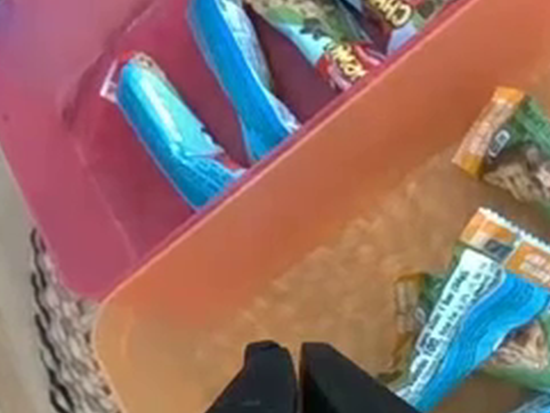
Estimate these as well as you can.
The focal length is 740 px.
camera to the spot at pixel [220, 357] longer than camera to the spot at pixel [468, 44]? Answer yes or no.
Yes
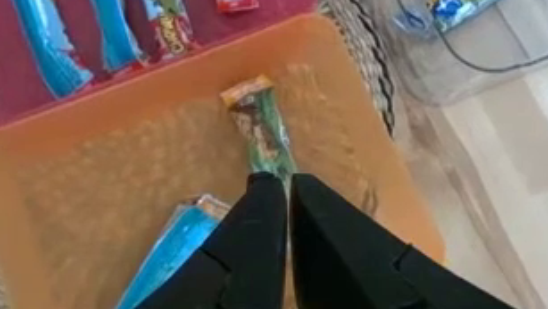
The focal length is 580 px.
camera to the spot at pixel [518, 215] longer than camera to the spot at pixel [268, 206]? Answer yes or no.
Yes
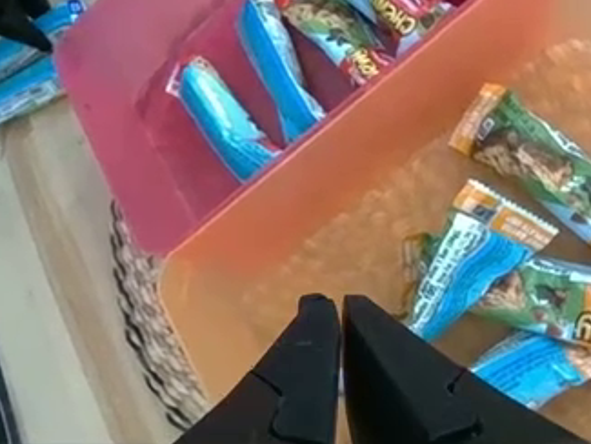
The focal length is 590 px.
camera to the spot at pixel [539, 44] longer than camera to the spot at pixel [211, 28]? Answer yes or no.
No
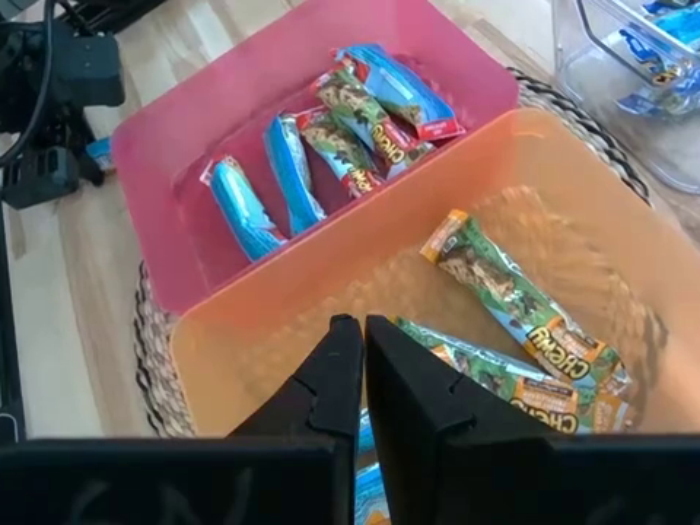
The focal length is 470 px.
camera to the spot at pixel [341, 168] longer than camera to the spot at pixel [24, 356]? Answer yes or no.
No
